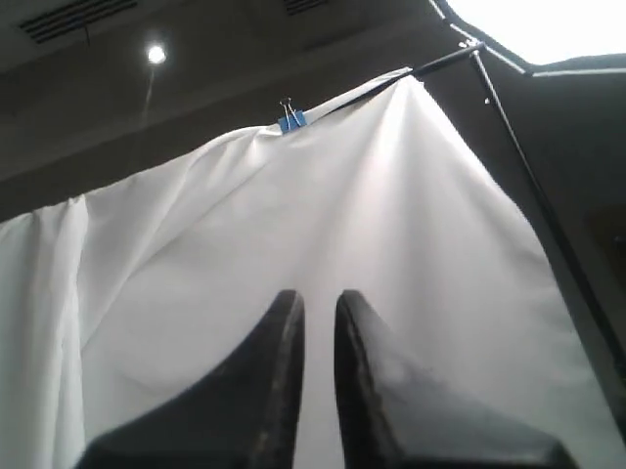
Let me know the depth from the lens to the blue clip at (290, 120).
Roughly 1045 millimeters

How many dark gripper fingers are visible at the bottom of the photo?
There are two dark gripper fingers.

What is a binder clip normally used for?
It is normally used to hold sheets of paper or other thin materials together.

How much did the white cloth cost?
Can't tell from the photo.

